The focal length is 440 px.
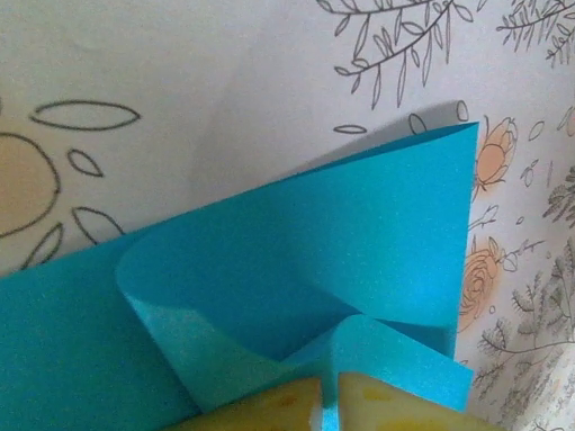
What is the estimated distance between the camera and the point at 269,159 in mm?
69

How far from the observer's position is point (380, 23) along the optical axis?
0.075 m

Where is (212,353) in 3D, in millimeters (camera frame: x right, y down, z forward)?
(-12, 22, 71)

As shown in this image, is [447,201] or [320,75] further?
[447,201]

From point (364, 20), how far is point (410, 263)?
50mm

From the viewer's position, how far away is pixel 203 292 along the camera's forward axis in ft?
0.220

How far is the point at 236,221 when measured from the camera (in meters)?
0.067

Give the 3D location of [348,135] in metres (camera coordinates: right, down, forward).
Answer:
(0.011, -0.014, 0.077)

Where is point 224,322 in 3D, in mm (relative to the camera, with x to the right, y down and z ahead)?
(-10, 17, 71)

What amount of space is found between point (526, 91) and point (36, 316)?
11.7 cm

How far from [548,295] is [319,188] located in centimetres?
14.0

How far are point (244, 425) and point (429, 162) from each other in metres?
0.061

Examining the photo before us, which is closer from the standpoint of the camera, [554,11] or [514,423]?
[554,11]

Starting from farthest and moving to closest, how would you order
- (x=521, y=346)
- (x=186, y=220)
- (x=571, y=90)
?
(x=521, y=346), (x=571, y=90), (x=186, y=220)

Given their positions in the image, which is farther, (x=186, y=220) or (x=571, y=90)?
(x=571, y=90)

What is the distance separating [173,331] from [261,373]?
0.020 metres

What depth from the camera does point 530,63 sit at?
4.26 inches

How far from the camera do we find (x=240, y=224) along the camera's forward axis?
68 millimetres

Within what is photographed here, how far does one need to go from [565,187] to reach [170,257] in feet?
0.462

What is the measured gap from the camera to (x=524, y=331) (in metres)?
0.161

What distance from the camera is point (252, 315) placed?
7.4cm

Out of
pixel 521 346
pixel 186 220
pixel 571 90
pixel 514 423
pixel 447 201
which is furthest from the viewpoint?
pixel 514 423

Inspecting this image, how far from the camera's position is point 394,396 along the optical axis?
0.075m
